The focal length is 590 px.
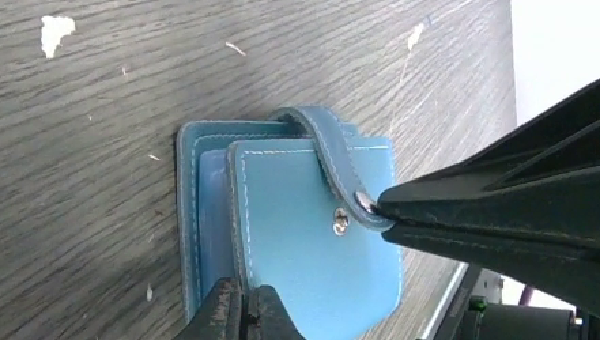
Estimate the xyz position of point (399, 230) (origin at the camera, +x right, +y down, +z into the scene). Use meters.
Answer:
(0.029, 0.018, 0.176)

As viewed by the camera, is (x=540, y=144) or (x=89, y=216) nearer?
(x=89, y=216)

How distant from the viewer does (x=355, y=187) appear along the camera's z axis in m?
0.176

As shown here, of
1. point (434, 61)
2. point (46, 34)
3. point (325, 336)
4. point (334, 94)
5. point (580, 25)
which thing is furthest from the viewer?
point (580, 25)

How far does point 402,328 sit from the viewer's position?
300 mm

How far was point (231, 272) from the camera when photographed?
0.468 feet

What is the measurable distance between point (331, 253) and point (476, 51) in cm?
31.5

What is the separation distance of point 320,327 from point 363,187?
0.044 m

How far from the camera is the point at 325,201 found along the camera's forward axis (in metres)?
0.173

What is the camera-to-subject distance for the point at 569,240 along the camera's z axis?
0.136 metres

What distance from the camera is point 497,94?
51.1 cm

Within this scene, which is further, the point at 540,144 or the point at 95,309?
the point at 540,144

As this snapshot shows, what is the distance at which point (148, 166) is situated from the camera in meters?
0.141

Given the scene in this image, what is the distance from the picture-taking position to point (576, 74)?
587 mm

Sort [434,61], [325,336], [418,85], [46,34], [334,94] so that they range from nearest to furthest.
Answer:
[46,34]
[325,336]
[334,94]
[418,85]
[434,61]

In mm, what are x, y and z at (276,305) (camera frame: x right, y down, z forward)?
(-5, 29, 123)

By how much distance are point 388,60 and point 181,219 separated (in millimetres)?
167

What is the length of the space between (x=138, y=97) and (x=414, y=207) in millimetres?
82

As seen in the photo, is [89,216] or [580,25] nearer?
[89,216]

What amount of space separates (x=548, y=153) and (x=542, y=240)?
2.6cm

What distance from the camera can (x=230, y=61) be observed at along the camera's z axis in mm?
173

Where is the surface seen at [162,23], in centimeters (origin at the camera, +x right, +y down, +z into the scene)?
(-3.4, -3.6, 14.7)

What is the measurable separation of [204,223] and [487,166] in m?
0.084
